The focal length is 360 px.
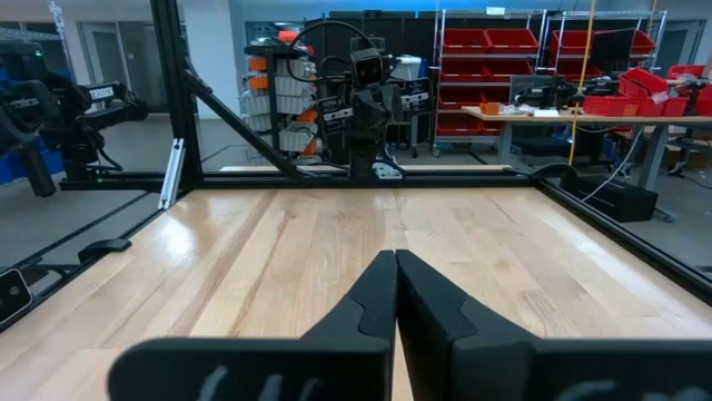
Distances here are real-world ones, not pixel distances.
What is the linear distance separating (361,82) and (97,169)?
61.0cm

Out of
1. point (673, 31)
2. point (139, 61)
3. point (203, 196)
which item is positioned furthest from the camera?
point (139, 61)

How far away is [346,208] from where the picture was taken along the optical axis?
642 millimetres

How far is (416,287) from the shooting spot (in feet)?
0.259

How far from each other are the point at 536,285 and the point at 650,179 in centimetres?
314.6

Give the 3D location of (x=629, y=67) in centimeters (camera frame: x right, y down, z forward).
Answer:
(271.1, -134.8, 353.5)

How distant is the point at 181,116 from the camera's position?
0.697 metres

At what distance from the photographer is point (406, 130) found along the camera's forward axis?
4.460m

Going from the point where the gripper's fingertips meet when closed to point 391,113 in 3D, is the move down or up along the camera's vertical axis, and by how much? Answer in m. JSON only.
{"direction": "up", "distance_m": 0.154}

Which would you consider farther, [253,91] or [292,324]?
[253,91]

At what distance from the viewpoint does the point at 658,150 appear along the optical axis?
8.867ft

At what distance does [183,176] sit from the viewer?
730 millimetres

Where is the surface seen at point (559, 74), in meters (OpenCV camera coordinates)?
(2.302, -1.464, 4.048)

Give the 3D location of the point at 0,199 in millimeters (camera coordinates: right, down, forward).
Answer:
(-3083, -30, 3098)

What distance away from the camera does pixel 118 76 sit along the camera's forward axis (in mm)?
5047

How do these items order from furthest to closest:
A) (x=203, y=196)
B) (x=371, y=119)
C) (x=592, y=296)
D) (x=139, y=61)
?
(x=139, y=61), (x=203, y=196), (x=371, y=119), (x=592, y=296)

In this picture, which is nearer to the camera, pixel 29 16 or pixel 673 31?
pixel 29 16

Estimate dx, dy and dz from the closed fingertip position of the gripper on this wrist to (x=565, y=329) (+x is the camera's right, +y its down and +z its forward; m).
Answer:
(0.192, 0.102, 0.235)

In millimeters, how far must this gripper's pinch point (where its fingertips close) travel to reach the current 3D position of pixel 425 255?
385

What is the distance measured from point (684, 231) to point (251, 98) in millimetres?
3113

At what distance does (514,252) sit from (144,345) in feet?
1.678

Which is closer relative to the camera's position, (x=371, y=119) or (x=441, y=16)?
(x=371, y=119)

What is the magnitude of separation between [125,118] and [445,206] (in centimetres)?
79.4

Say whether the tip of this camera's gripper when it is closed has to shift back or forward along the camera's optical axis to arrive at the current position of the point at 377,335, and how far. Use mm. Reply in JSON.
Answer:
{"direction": "back", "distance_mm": 51}

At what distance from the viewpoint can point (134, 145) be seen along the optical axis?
174.12 inches

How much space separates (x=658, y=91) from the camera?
2256 mm
